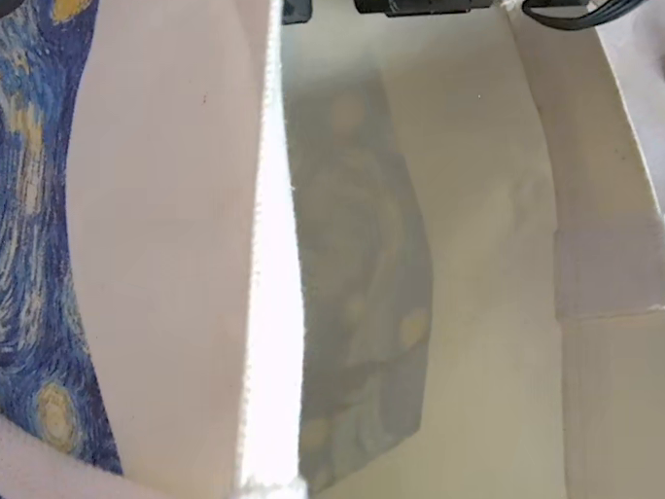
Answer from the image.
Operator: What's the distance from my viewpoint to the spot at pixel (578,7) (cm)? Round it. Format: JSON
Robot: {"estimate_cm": 21}
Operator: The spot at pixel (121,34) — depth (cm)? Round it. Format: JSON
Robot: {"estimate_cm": 15}
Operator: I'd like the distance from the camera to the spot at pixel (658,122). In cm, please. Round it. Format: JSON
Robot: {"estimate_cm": 63}
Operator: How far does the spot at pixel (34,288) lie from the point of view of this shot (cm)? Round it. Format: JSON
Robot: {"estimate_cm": 16}
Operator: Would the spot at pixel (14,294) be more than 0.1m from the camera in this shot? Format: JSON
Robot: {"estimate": true}
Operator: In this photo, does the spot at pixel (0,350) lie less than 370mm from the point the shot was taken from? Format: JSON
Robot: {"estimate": true}
